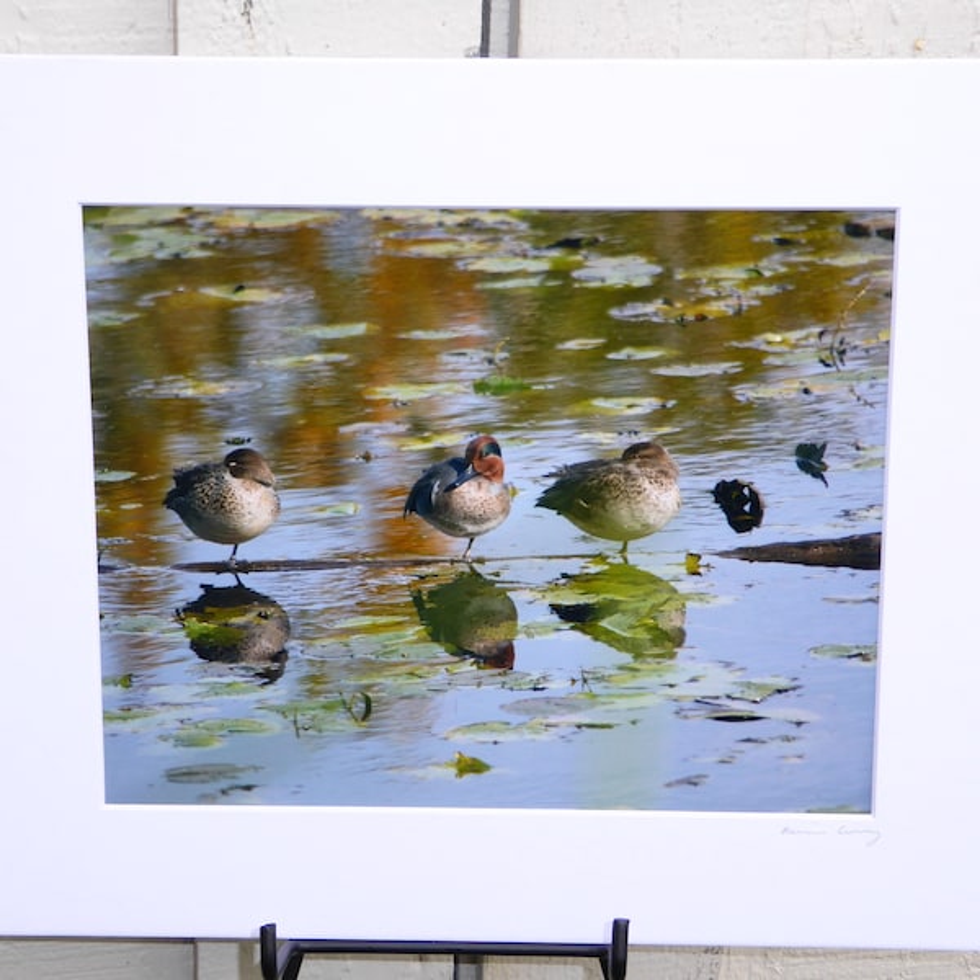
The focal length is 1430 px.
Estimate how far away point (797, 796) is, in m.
0.465
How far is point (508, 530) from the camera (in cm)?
45.7
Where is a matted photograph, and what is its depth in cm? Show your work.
Location: (489, 507)
Edge pixels: (103, 500), (881, 513)
Span in the image = √((881 − 103)² + (513 − 500)²) = 778 px
True span ≈ 24.8 cm
Distance from the camera = focal length × true span / span in the image = 1430 × 24.8 / 778 = 45.6 cm
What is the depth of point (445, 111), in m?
0.437
